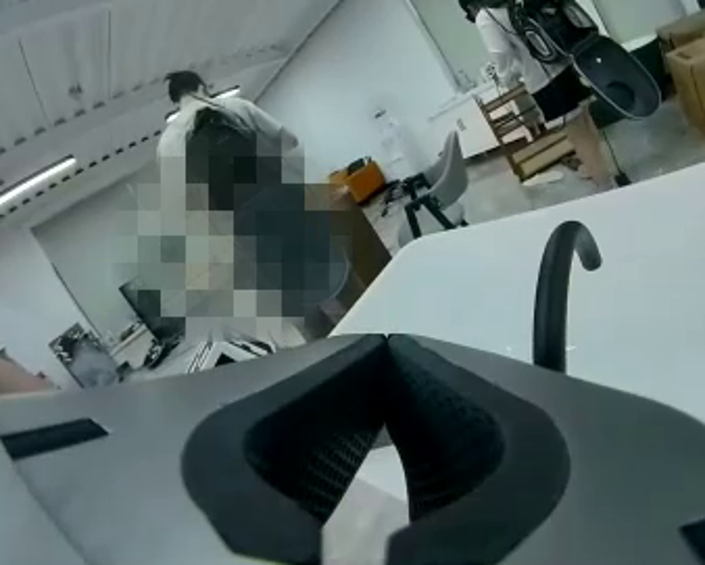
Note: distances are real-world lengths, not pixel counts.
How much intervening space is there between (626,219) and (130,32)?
370.0 centimetres

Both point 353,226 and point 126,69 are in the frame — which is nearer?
point 353,226

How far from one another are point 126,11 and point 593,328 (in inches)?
138.49

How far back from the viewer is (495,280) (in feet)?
2.632

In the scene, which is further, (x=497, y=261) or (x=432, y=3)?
(x=432, y=3)

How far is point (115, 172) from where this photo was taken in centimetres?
444.5

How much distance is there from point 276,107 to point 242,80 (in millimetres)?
1036

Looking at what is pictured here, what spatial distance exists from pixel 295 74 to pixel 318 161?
160.4 centimetres

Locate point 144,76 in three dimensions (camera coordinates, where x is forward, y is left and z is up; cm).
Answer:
(287.8, 257.2, 224.0)

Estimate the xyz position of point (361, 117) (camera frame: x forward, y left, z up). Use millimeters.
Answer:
(4256, -109, 2433)

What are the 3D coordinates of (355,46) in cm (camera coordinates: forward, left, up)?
(348.1, 1.9, 315.5)

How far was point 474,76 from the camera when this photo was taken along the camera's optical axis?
298.4cm

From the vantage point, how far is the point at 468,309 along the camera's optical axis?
815 millimetres

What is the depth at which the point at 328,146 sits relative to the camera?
16.482ft

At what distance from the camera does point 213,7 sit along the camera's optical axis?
230.0cm

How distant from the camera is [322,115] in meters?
4.660

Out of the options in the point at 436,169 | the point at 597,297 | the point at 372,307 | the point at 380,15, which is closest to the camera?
the point at 597,297

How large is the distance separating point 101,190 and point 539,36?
603.9 centimetres

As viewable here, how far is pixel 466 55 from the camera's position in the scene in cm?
286.0

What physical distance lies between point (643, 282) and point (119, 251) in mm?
6094

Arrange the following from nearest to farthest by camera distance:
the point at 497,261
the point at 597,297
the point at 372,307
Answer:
the point at 597,297 → the point at 497,261 → the point at 372,307

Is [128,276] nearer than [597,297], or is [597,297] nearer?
[597,297]

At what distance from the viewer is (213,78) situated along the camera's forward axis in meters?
3.573
